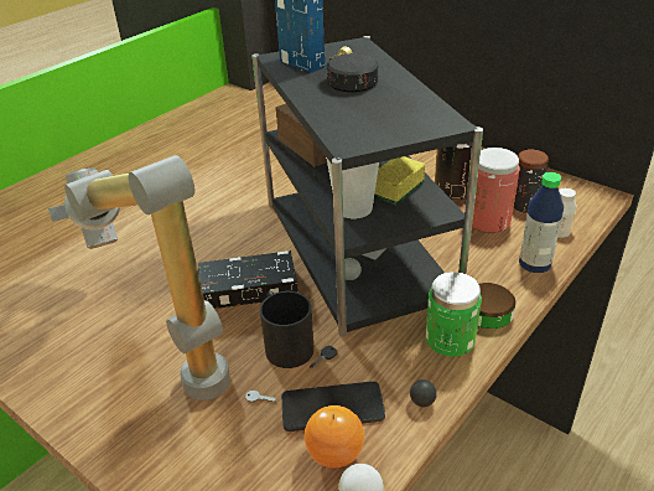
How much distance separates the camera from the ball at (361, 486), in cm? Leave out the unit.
81.7
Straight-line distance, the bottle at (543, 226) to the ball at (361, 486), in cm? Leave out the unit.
57.2
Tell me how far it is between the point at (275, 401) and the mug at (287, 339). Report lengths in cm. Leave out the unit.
9.4
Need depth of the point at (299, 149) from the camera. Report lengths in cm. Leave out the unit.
122.1
